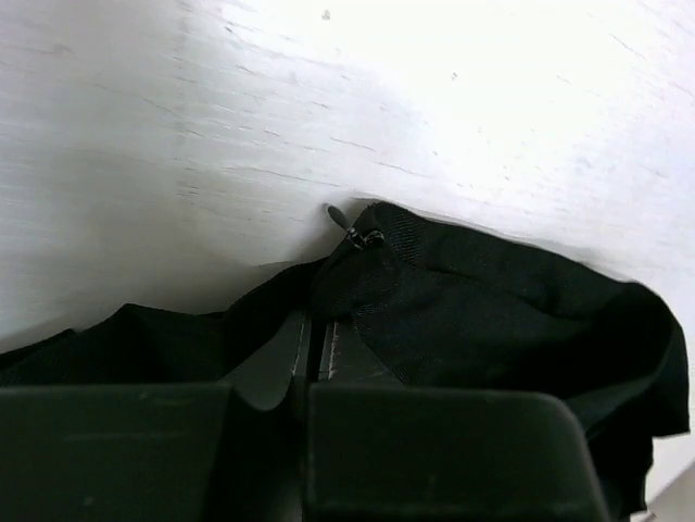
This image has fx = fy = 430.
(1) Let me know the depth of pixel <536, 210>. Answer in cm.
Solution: 16.9
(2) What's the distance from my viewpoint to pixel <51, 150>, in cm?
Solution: 9.4
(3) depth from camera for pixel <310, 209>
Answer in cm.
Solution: 12.9
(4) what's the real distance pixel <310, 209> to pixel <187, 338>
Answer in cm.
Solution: 5.5
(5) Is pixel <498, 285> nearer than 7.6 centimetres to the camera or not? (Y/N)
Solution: N
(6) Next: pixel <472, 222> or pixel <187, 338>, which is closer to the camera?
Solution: pixel <187, 338>
